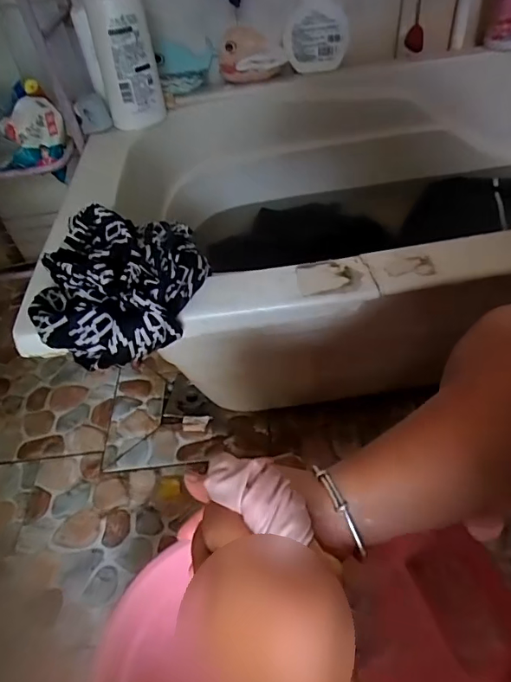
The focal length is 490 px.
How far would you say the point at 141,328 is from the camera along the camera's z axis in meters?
0.490

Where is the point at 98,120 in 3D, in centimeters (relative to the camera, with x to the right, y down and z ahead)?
(-28.9, -40.6, 88.3)

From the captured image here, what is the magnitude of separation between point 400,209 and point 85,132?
65.5 cm

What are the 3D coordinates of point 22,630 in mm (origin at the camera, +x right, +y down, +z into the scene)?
(-322, 399, 690)

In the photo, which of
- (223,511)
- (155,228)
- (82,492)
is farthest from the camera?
(82,492)

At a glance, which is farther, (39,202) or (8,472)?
(39,202)

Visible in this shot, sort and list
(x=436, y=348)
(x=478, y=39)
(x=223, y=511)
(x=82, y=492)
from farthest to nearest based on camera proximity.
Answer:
1. (x=478, y=39)
2. (x=82, y=492)
3. (x=436, y=348)
4. (x=223, y=511)

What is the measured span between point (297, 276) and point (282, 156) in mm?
590

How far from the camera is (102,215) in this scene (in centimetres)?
50.8

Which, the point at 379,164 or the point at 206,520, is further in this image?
the point at 379,164

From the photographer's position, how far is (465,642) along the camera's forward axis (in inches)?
24.74

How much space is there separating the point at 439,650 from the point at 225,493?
386mm

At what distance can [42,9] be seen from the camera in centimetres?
90.0

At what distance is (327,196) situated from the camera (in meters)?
1.072

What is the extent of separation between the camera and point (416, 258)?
0.531 meters

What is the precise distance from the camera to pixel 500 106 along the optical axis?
1.010 meters

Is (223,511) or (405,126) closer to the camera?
(223,511)

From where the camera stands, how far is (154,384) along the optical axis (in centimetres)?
100.3

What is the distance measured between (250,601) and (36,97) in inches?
35.56

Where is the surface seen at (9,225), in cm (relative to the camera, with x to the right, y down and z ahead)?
(-62.0, -29.2, 121.5)

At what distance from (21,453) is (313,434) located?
0.543 meters

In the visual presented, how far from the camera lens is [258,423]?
0.900 meters

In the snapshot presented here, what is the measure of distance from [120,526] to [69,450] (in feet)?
0.656
